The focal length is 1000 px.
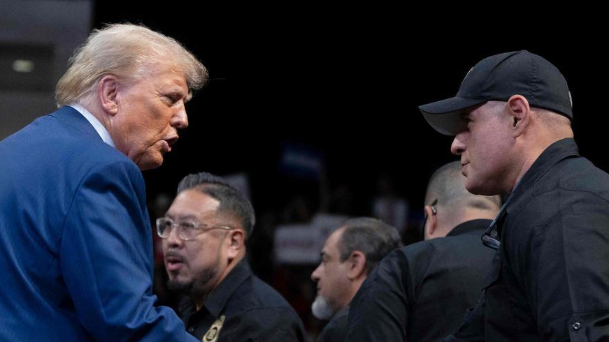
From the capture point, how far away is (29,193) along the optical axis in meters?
2.38

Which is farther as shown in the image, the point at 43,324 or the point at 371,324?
the point at 371,324

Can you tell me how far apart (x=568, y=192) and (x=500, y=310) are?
1.15ft

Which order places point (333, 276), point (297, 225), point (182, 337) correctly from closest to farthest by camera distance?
point (182, 337), point (333, 276), point (297, 225)

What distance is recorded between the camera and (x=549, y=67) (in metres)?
2.56

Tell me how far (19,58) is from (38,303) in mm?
14858

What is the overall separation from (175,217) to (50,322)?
1.98 metres

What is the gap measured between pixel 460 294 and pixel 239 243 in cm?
113

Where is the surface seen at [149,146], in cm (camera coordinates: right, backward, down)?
(-43, -274, -7)

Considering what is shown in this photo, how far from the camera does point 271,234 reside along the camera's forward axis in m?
12.6

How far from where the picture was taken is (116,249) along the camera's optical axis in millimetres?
2332

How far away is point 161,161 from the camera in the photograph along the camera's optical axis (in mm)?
2820

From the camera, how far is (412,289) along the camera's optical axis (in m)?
3.54

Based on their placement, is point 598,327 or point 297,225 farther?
point 297,225

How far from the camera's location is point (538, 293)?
7.07 feet

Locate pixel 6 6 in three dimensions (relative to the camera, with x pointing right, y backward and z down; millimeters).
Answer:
(-4601, -15457, -2542)

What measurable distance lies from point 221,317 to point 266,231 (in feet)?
28.7

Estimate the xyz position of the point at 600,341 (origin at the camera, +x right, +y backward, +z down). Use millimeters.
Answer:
(606, -2035, 350)

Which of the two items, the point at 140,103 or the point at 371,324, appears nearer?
the point at 140,103

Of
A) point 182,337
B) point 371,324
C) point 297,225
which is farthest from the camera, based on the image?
point 297,225

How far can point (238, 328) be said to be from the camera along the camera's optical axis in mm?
3722

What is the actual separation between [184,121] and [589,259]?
123 cm

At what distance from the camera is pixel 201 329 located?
3.91 m
